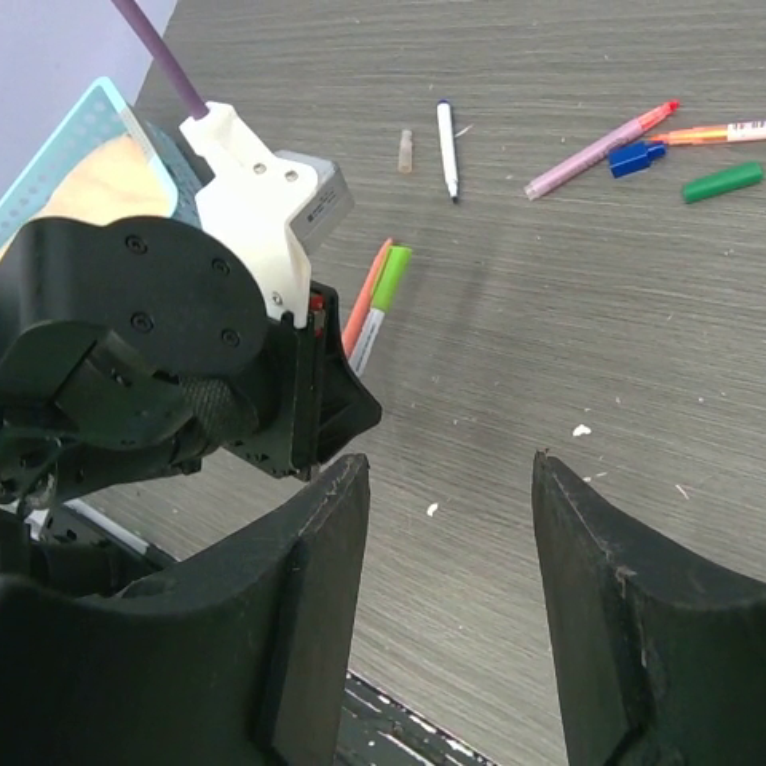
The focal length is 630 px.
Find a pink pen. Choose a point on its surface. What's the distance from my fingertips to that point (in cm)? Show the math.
Where the fingertips would meet: pixel (445, 465), depth ≈ 14.9 cm
Pink pen: pixel (639, 126), depth ≈ 38.3 cm
Ahead = object depth - fingertip depth = 38.3 - 14.9 = 23.4 cm
Right of the fingertips ≈ 11.6 cm
Down from the fingertips ≈ -18.0 cm
Total distance = sqrt(ahead^2 + right^2 + down^2) = sqrt(23.4^2 + 11.6^2 + (-18.0)^2) = 31.7 cm
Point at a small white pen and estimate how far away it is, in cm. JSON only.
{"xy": [447, 134], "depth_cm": 45.1}
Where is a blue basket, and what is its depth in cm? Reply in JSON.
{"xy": [102, 115], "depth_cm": 55.8}
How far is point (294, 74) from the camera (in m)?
0.557
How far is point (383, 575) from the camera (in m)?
0.401
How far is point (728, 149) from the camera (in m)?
0.363
